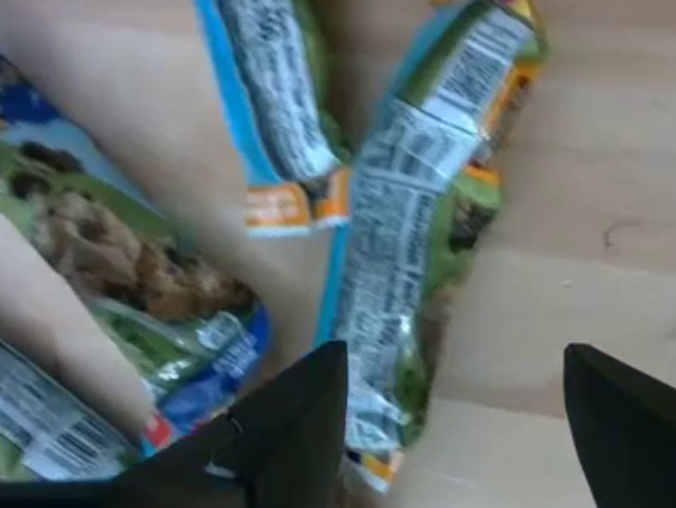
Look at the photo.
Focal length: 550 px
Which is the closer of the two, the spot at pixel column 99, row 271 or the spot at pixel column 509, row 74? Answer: The spot at pixel column 509, row 74
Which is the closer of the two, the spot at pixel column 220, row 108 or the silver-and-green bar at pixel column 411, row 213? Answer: The silver-and-green bar at pixel column 411, row 213
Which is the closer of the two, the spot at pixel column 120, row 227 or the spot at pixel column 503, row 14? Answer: The spot at pixel column 503, row 14
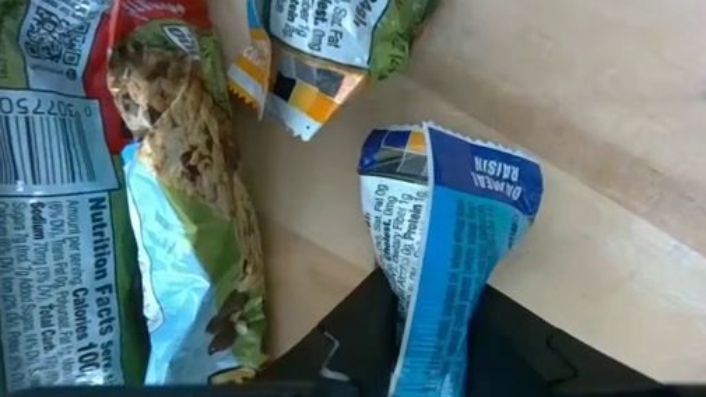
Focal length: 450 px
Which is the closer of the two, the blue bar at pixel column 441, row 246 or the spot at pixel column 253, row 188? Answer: The blue bar at pixel column 441, row 246
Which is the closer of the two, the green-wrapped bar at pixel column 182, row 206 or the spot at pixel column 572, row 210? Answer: The green-wrapped bar at pixel column 182, row 206
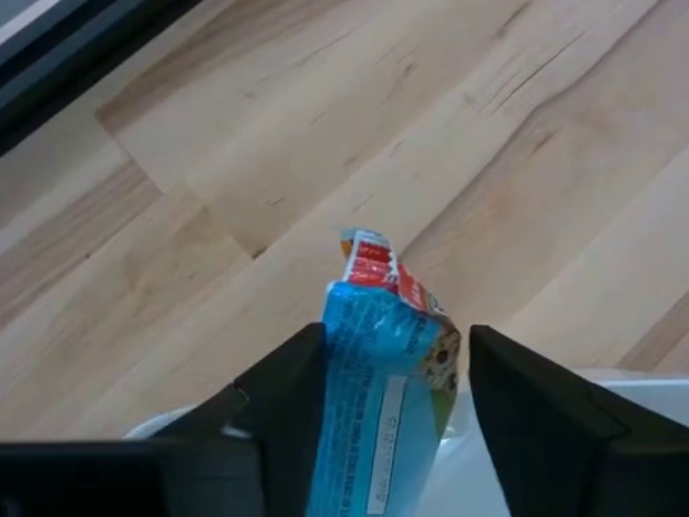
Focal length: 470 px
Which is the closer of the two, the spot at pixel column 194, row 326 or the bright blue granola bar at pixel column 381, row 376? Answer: The bright blue granola bar at pixel column 381, row 376
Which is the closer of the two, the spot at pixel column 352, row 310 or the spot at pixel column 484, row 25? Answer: The spot at pixel column 352, row 310
